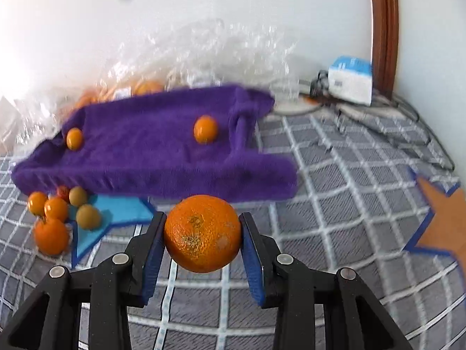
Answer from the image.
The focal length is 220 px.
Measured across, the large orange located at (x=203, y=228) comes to 3.7 centimetres.
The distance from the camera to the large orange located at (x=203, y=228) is 9.3 centimetres.
